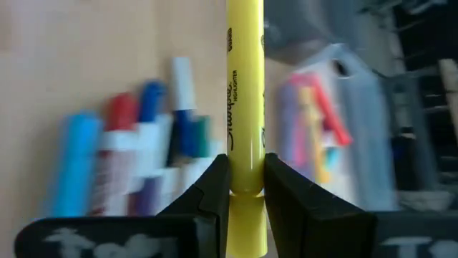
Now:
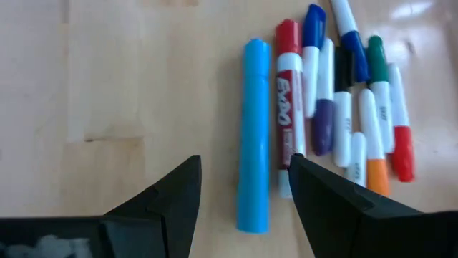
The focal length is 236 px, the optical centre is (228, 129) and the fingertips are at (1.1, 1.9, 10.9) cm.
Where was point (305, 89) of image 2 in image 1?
[131, 166]
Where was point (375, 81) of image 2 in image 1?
[196, 157]
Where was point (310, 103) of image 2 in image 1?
[136, 180]
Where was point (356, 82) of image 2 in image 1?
[179, 158]
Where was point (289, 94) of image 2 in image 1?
[110, 175]
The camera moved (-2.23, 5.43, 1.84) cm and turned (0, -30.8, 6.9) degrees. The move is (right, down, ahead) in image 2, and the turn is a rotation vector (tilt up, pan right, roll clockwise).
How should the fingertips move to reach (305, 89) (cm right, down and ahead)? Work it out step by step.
Same point in image 1: (131, 166)
Lens distortion: small
Without the rotation = (131, 166) rotated by (0, 30.8, -6.9) degrees = (268, 167)
Parallax in y = 167 - 89 = 78 px
Pixels from centre = 167 - 129 = 38 px
Depth = (focal length * move down - pixels from centre * move ahead) / parallax = (236 * 5.43 - 38 * 1.84) / 78 = (1281.48 - 69.92) / 78 = 1211.56 / 78 = 15.5 cm
Right of the camera = (x - centre x) * depth / focal length = (305 - 228) * 15.5 / 236 = 5.1 cm
Down from the camera = (y - centre y) * depth / focal length = (89 - 129) * 15.5 / 236 = -2.6 cm
Offset = (right, down, depth) - fingertips = (5.1, -2.6, 15.5) - (1.1, 1.9, 10.9) = (4.0, -4.5, 4.6) cm
If I closed now, would that point be between the fingertips? no
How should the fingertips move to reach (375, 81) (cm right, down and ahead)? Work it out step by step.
Same point in image 1: (196, 157)
Lens distortion: small
Without the rotation = (196, 157) rotated by (0, 30.8, -6.9) degrees = (332, 155)
Parallax in y = 155 - 81 = 74 px
Pixels from centre = 155 - 129 = 26 px
Depth = (focal length * move down - pixels from centre * move ahead) / parallax = (236 * 5.43 - 26 * 1.84) / 74 = (1281.48 - 47.84) / 74 = 1233.64 / 74 = 16.7 cm
Right of the camera: about 10.6 cm
Down from the camera: about -3.4 cm
Offset = (right, down, depth) - fingertips = (10.6, -3.4, 16.7) - (1.1, 1.9, 10.9) = (9.5, -5.3, 5.8) cm
If I closed now, would that point be between the fingertips? no
